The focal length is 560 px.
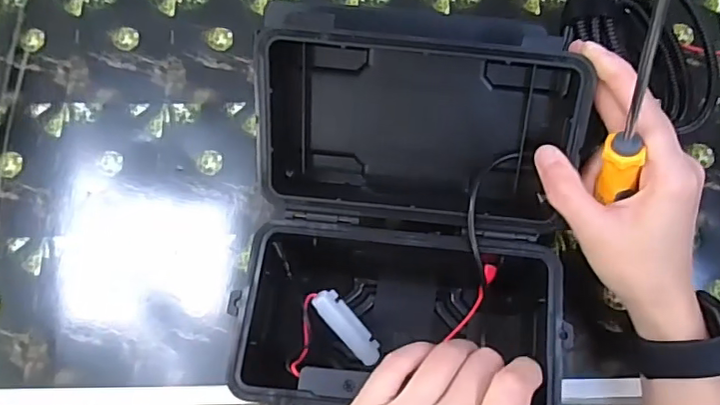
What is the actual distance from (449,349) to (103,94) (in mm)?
330

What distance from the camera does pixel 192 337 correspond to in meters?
0.392

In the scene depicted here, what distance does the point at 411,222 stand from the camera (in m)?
0.322

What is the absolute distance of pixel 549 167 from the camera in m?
0.290

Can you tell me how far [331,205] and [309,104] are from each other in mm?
61

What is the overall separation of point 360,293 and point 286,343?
6.3 cm

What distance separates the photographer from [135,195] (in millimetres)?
426

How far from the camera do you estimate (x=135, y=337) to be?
1.308 ft

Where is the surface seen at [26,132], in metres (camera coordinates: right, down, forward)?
(-0.244, -0.051, 0.449)

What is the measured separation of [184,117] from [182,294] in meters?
0.133

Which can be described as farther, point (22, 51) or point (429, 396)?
point (22, 51)

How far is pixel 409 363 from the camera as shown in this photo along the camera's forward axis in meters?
0.283

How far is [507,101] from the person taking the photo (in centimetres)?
31.5

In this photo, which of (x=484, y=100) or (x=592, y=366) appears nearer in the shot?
(x=484, y=100)

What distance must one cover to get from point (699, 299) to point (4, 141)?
0.491 metres

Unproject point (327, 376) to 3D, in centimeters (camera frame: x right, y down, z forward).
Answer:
(-1.6, 9.1, 29.4)

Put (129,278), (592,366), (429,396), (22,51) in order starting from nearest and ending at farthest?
(429,396) → (592,366) → (129,278) → (22,51)

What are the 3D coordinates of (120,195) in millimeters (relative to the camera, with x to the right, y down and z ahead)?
(-171, -4, 428)

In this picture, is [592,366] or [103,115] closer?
[592,366]

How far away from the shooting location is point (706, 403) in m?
0.292

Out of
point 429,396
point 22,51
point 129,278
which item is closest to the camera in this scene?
point 429,396

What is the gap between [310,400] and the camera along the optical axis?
292mm
